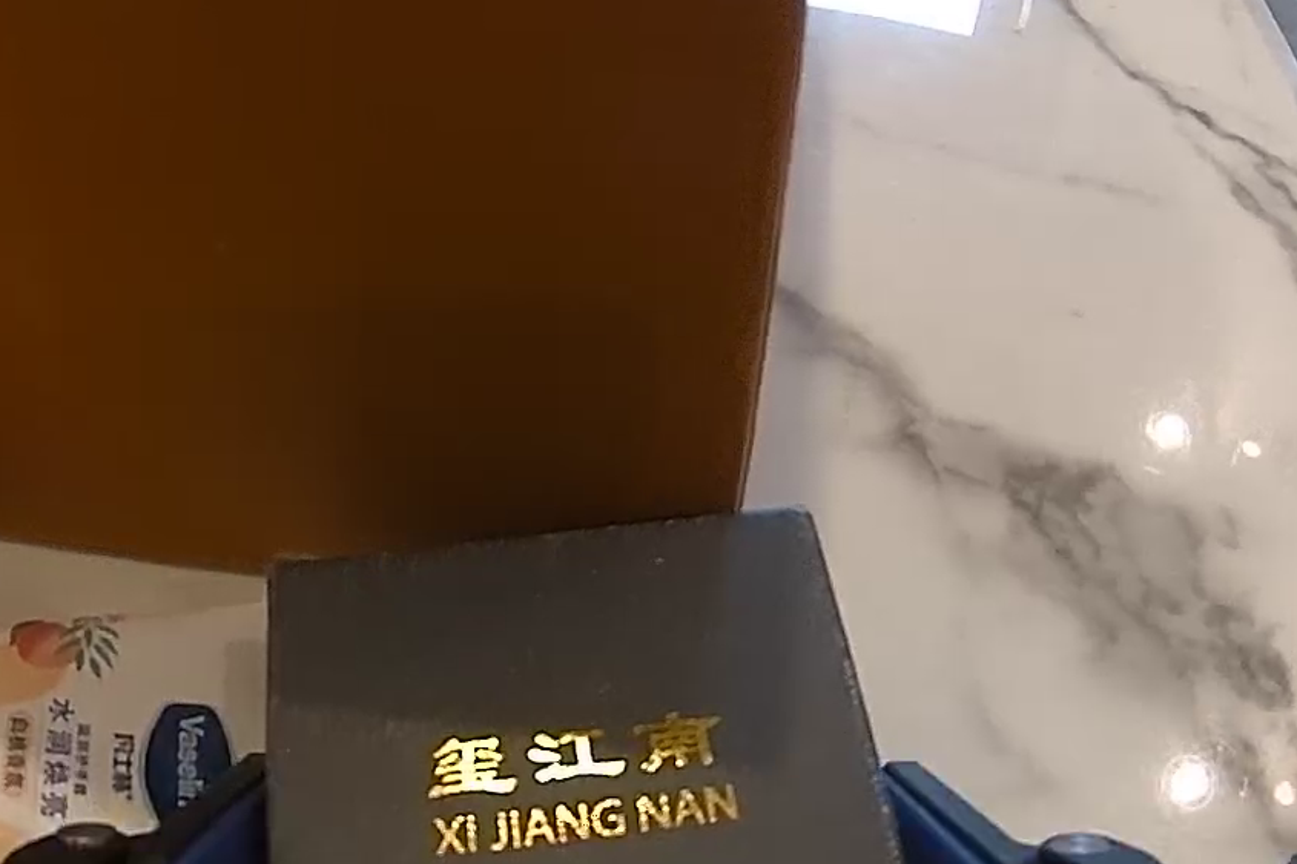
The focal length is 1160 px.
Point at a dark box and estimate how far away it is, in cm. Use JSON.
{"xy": [582, 817], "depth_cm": 12.6}
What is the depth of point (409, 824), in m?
0.126
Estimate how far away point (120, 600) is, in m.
0.184
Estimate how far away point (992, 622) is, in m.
0.178
